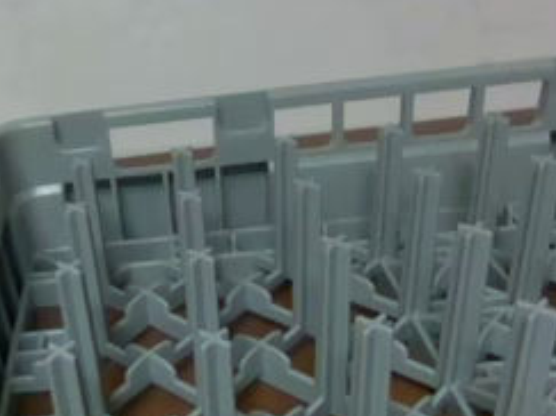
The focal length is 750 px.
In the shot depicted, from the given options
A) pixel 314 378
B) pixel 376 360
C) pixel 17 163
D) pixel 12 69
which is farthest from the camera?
pixel 12 69

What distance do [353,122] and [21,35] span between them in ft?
0.818

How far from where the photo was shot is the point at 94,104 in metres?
0.573

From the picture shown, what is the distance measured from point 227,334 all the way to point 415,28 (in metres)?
0.325

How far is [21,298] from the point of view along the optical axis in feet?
1.302

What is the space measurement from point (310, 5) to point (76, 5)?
0.563ft

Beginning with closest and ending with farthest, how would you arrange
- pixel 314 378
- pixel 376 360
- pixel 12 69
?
pixel 376 360
pixel 314 378
pixel 12 69

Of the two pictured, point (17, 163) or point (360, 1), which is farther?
point (360, 1)

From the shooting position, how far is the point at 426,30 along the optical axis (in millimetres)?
601

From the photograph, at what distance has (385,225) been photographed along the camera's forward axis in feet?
1.433

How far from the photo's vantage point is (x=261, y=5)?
567 millimetres

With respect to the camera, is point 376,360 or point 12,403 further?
point 12,403

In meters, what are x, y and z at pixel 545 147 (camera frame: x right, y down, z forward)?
(0.141, -0.032, 0.453)

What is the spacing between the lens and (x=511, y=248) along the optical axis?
436 mm

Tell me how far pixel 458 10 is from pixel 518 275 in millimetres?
257

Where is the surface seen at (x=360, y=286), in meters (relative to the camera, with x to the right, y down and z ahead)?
(0.042, 0.043, 0.420)

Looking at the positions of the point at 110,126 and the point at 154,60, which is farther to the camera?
the point at 154,60

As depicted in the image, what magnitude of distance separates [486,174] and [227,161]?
0.454ft

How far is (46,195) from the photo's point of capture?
43.2 cm

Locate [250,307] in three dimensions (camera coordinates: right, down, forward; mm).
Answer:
(-16, 54, 407)

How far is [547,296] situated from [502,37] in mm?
259

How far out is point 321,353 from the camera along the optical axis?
0.335 meters

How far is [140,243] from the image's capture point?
0.437 meters
